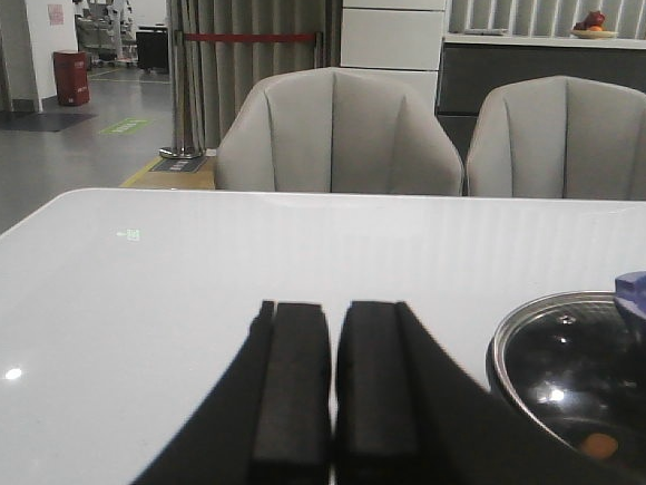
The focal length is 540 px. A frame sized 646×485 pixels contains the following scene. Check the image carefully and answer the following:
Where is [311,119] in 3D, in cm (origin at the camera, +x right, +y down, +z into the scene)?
(-2.5, -25.8, 113.9)

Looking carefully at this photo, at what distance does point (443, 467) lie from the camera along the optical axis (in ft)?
0.23

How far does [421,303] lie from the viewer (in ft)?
1.83

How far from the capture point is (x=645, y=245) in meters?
0.72

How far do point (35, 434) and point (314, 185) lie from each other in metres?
0.84

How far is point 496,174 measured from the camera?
43.53 inches

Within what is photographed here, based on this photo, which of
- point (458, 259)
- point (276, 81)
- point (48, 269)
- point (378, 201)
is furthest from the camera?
point (276, 81)

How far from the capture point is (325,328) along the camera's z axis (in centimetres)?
10.6

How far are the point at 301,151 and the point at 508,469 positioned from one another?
109.6 cm

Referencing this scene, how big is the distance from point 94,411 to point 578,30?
3636mm

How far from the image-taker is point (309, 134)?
1140mm

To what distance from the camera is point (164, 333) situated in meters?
0.49

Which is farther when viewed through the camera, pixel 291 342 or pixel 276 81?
pixel 276 81

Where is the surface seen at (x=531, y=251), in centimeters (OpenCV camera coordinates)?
(26.3, 1.1, 68.8)

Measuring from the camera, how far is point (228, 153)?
103.5 centimetres

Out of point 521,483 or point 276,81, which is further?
point 276,81

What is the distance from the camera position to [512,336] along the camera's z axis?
350 millimetres

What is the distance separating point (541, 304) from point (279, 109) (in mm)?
840

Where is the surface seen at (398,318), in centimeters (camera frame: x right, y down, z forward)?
(1.5, 1.5, 10.9)

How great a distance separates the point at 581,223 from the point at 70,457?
0.70 m

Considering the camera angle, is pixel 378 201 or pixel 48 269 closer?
pixel 48 269

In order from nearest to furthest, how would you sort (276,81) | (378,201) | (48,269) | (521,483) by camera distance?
(521,483) → (48,269) → (378,201) → (276,81)

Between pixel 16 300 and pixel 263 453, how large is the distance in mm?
553
